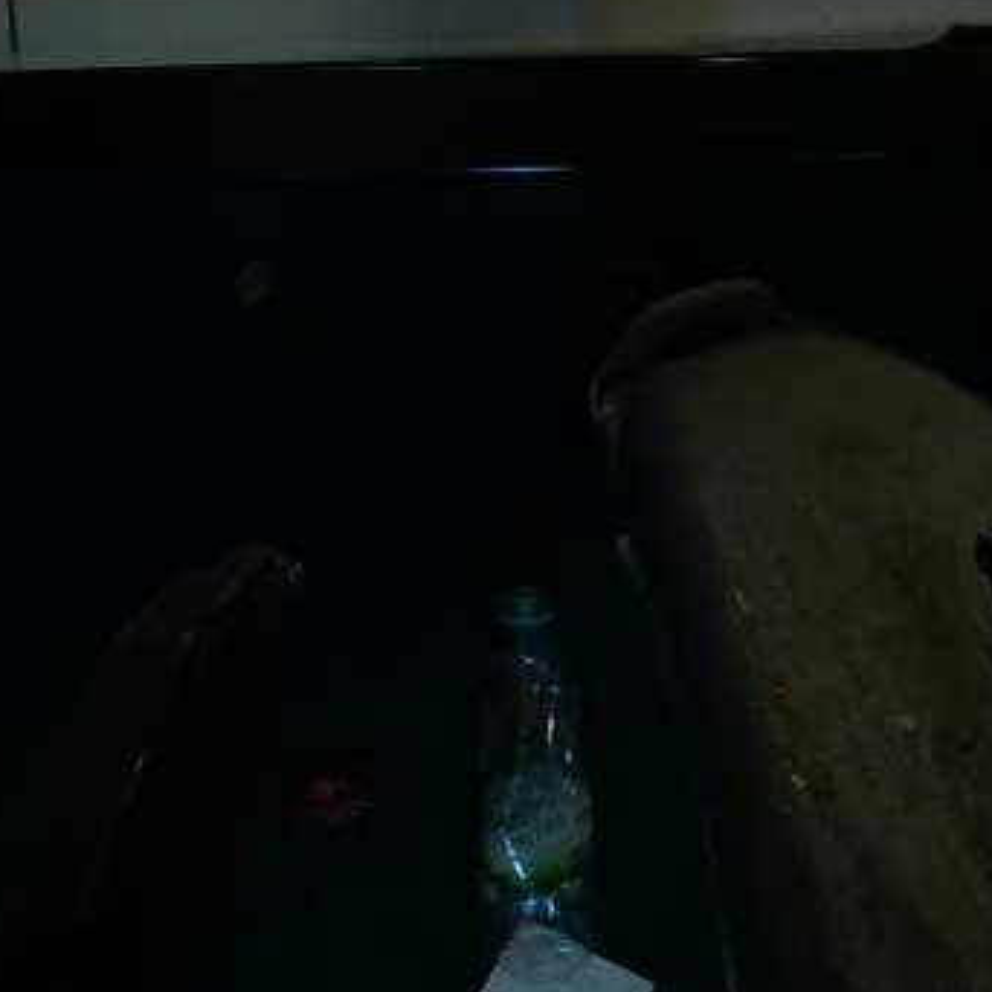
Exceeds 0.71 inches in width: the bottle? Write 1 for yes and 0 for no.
1
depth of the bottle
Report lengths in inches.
21.3
